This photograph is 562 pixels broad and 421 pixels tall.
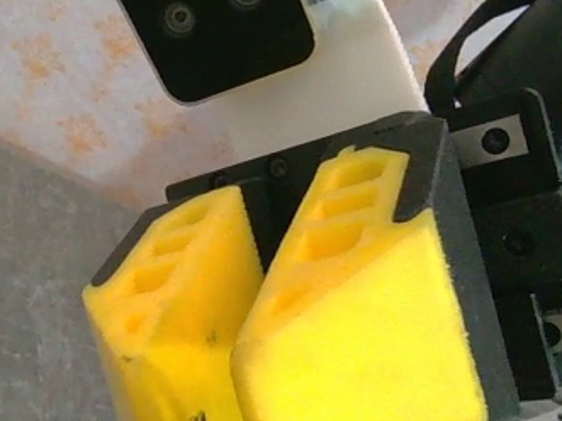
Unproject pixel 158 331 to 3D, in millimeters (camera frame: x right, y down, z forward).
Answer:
(-19, 19, 100)

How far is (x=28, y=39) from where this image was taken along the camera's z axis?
674 millimetres

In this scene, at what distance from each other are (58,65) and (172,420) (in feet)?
2.153

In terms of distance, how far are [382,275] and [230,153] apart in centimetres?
64.7

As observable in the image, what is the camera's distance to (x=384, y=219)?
105mm

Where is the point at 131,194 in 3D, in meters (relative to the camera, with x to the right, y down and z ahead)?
(-0.175, -0.019, 0.768)

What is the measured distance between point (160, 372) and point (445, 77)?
0.163 meters

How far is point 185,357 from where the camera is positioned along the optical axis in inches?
4.09

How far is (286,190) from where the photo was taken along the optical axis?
165mm

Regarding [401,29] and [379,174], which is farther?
[401,29]

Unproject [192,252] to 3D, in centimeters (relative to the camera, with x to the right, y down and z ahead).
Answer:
(-1.6, 0.8, 12.2)

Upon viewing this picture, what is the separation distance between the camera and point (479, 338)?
0.345ft

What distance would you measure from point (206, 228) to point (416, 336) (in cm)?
4.9

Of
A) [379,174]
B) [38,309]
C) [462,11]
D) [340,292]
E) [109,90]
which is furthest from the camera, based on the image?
[109,90]

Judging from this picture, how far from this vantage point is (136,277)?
4.76 inches

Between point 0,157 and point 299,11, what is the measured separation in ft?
1.990

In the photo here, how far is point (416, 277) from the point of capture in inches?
3.80

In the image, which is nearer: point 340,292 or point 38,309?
point 340,292

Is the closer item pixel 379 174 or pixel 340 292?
pixel 340 292

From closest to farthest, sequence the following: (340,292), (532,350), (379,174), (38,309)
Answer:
(340,292), (379,174), (532,350), (38,309)

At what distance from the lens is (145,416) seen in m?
0.097

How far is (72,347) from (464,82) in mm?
424

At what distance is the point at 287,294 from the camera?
0.097 metres
